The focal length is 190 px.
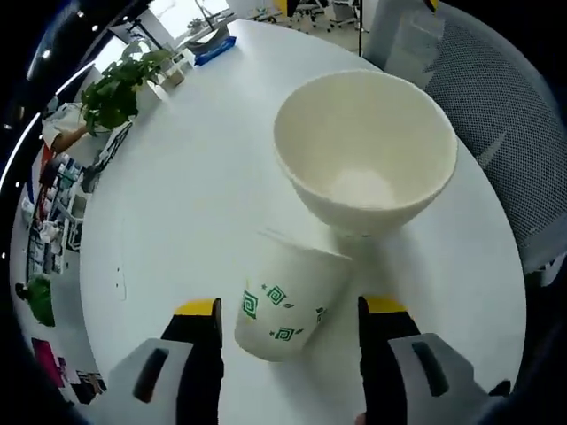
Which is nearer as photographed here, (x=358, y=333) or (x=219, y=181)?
(x=358, y=333)

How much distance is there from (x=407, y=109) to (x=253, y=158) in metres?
0.18

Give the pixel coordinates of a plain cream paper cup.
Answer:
[365,151]

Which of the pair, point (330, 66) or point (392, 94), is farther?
point (330, 66)

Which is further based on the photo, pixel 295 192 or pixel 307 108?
pixel 295 192

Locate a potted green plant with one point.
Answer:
(115, 88)

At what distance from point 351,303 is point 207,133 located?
1.010 feet

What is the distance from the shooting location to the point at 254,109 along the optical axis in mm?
253

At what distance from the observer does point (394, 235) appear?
145mm

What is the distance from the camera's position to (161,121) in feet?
1.23

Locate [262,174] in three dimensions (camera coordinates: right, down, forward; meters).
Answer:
(-0.029, -0.042, 0.205)

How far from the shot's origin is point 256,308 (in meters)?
0.10

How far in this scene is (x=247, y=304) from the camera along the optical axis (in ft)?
0.34

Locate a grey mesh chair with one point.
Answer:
[496,106]

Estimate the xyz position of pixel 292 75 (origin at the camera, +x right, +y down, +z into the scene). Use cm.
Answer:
(0.8, -23.9, 26.3)

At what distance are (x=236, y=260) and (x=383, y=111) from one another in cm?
17.8

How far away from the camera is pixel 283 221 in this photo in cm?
17.9

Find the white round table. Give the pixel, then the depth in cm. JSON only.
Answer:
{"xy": [177, 212], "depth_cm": 22.9}

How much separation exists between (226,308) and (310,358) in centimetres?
9.6

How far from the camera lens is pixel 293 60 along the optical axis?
0.940 ft

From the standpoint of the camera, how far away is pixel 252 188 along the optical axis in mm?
203
